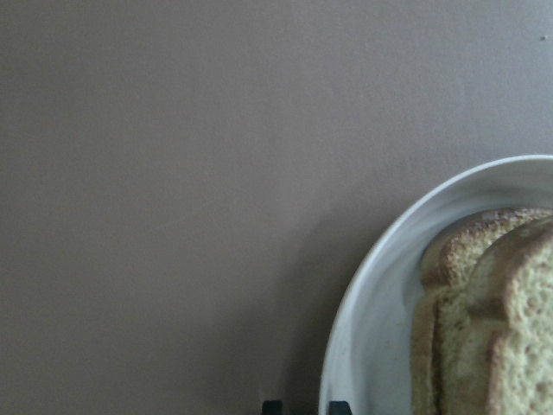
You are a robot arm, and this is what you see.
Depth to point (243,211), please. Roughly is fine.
Estimated at 17 centimetres.
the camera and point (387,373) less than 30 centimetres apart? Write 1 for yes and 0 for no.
1
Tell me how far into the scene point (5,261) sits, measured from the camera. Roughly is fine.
I'd estimate 15 centimetres.
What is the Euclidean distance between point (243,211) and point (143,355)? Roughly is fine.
7 centimetres or so.
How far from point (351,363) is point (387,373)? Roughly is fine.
approx 2 centimetres
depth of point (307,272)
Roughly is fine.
Roughly 17 centimetres from the viewpoint.
